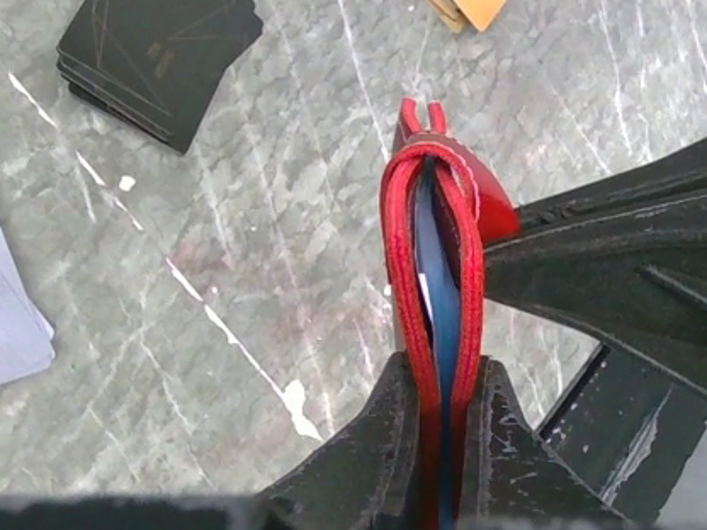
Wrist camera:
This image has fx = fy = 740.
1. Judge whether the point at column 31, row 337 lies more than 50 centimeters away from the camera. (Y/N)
N
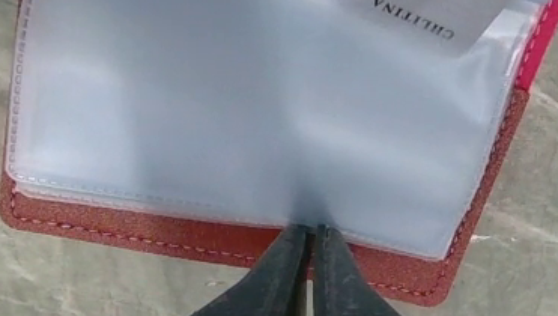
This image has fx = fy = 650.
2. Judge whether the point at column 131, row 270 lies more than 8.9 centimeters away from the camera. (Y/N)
Y
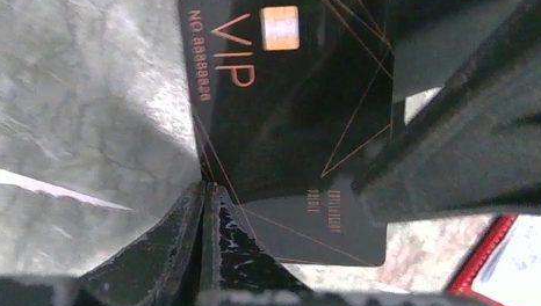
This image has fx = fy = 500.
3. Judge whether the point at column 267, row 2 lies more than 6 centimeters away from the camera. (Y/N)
Y
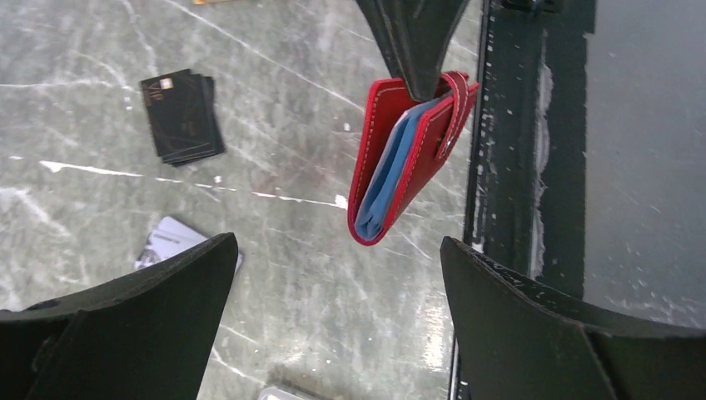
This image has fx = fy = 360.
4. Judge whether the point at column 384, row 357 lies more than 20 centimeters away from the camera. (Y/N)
Y
